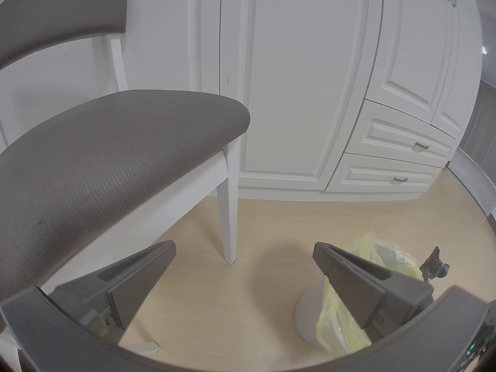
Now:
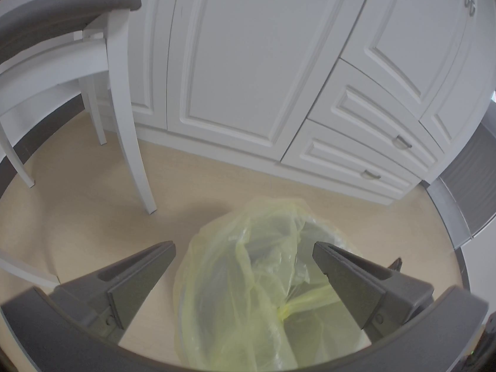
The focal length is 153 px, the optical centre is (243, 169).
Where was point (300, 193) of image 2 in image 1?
[344, 212]
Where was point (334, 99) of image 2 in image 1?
[363, 132]
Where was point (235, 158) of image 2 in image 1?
[285, 195]
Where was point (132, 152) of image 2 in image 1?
[233, 225]
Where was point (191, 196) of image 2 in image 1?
[260, 239]
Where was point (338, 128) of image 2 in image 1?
[369, 153]
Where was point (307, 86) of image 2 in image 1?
[342, 128]
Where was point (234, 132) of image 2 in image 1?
[285, 176]
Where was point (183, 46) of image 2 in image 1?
hidden
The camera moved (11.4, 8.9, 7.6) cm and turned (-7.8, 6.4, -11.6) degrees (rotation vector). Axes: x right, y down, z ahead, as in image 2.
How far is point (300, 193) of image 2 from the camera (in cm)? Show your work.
Same point in image 1: (344, 212)
Lens distortion: too large to triangulate
Estimated depth ≈ 57.0 cm
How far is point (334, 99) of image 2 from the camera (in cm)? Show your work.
Same point in image 1: (363, 132)
Lens distortion: too large to triangulate
Estimated depth ≈ 35.0 cm
